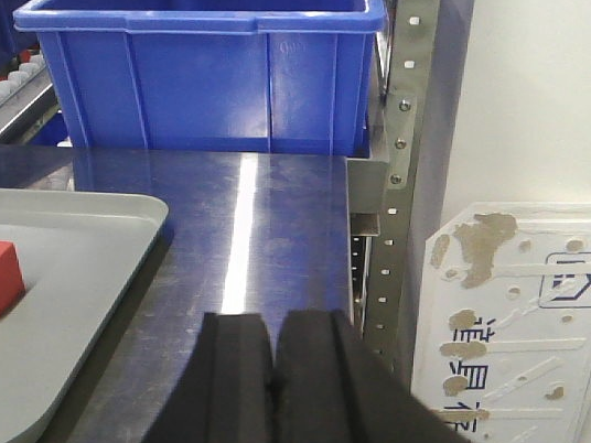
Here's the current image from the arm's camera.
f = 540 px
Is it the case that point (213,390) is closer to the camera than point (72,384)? yes
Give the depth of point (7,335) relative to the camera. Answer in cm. 31.8
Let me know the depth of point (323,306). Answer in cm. 34.3
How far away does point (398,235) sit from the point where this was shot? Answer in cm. 76.5
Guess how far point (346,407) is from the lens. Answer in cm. 8.5
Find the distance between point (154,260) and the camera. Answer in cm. 38.4
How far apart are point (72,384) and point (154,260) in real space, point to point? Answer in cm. 11.6
